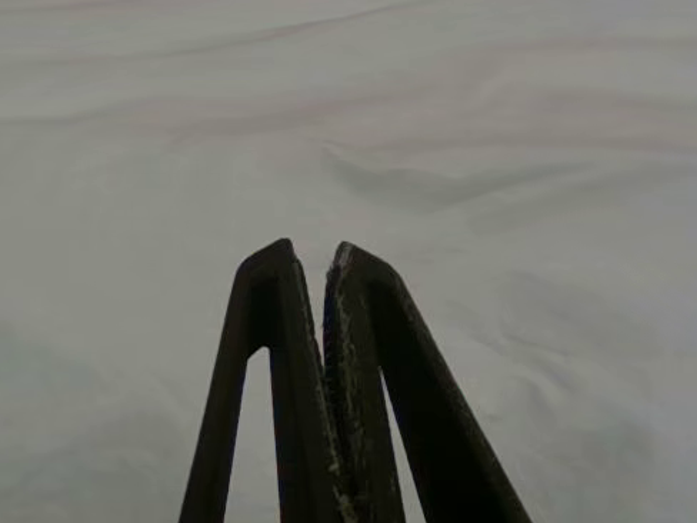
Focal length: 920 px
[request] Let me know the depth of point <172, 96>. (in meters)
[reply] 0.403 m
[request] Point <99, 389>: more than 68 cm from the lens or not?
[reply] No
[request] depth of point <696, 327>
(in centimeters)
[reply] 33.1 cm
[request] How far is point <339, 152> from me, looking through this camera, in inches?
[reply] 14.8 in
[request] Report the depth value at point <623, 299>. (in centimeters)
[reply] 33.8 cm
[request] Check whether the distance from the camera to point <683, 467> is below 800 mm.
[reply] Yes
